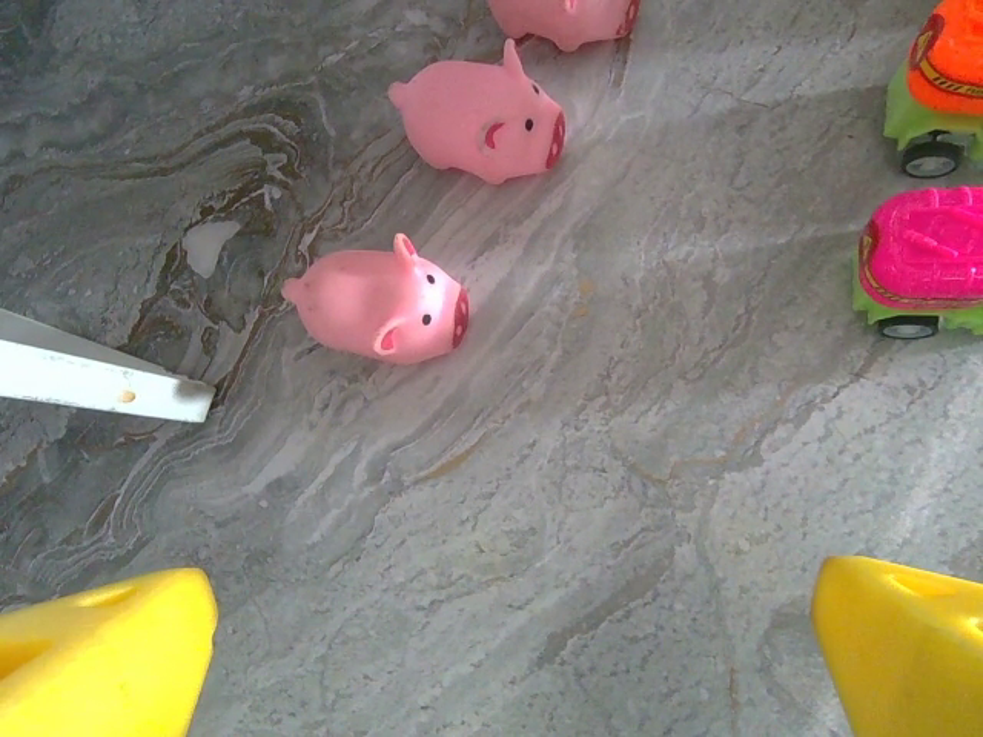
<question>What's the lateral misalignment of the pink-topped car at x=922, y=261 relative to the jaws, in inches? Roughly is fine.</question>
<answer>right 4</answer>
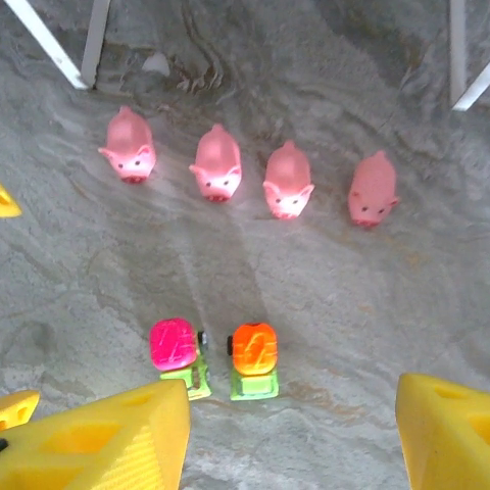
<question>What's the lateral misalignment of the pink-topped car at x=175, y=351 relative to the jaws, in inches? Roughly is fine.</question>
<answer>left 3</answer>
